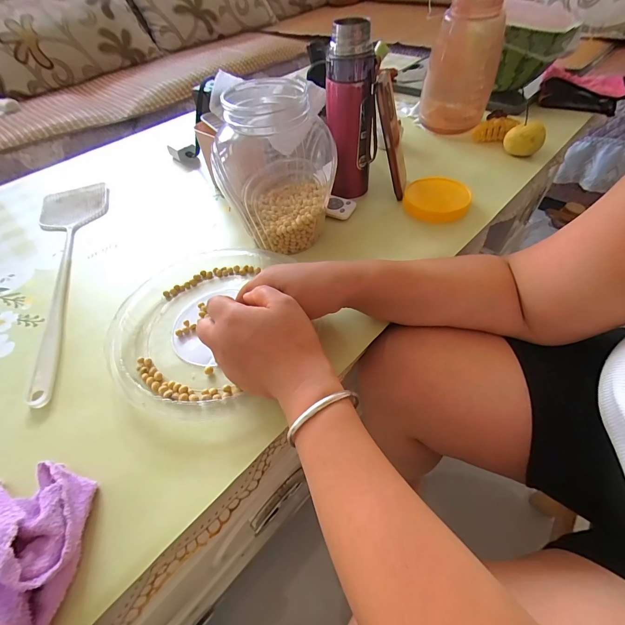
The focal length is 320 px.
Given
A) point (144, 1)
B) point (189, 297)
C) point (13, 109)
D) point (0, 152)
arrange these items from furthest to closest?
1. point (144, 1)
2. point (13, 109)
3. point (0, 152)
4. point (189, 297)

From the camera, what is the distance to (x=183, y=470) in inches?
11.12

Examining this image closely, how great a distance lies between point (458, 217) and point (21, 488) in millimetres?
582

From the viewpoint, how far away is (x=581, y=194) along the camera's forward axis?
1137 millimetres

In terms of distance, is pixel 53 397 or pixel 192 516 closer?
pixel 192 516

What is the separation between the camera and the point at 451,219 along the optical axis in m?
0.474

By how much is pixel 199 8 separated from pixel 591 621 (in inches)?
84.33

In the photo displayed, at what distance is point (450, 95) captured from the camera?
2.252 feet

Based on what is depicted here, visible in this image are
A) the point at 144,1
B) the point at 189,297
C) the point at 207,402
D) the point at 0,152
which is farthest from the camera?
the point at 144,1

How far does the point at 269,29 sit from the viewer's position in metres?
1.674

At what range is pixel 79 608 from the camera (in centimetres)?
23.0

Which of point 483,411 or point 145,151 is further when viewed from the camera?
point 145,151

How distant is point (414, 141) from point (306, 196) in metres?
0.327

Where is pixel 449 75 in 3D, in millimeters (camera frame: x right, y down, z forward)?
(270, -467, 639)

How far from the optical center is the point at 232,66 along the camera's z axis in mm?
1297

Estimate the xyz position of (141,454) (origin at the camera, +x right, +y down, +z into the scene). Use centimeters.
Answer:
(-15.6, 12.9, 29.6)

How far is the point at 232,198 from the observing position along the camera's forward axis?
0.382 m

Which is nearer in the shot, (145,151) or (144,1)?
(145,151)

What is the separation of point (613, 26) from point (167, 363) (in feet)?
5.667

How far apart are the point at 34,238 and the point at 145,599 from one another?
541mm

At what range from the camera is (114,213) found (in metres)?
0.554

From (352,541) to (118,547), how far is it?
0.188m

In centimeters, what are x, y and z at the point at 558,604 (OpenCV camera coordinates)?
(18.0, 21.3, 23.7)
